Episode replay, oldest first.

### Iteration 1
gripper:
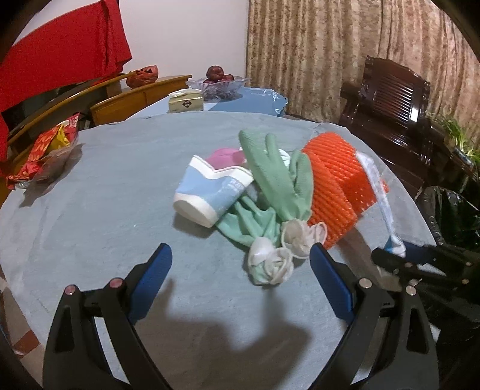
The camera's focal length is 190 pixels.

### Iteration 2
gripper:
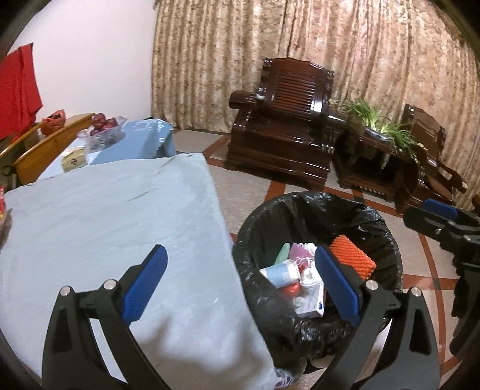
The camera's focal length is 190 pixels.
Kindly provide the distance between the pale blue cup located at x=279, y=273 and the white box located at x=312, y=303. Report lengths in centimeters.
10.6 cm

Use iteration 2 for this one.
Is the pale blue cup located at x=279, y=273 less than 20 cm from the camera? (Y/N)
N

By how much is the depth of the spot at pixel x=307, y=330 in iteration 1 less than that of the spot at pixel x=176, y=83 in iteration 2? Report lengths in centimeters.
181.2 cm

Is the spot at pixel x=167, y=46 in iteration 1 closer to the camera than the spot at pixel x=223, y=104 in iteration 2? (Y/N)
Y

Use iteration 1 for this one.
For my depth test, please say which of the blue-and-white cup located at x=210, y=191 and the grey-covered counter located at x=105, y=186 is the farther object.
the grey-covered counter

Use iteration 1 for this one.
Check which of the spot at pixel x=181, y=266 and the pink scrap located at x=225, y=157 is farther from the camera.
the pink scrap located at x=225, y=157

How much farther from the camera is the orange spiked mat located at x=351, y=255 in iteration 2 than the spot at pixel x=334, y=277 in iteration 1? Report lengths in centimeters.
24.4 cm

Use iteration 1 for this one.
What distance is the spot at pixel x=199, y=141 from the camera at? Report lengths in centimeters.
38.2 cm

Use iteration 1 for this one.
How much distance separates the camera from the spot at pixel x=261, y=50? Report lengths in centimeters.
183.7 cm

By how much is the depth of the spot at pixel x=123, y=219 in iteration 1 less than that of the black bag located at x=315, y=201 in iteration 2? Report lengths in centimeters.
19.3 cm

